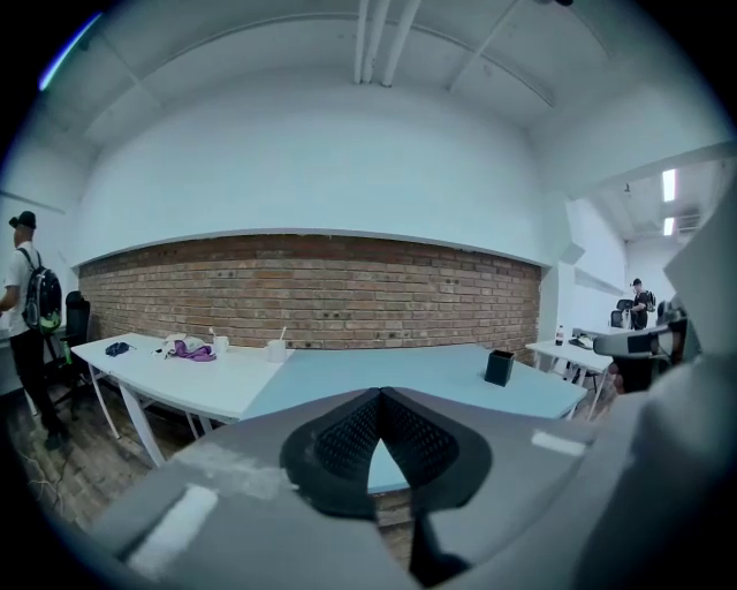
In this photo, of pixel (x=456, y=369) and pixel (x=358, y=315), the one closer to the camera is pixel (x=456, y=369).
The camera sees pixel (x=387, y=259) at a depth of 101.0 cm.
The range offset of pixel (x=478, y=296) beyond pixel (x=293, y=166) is 35.8 cm.
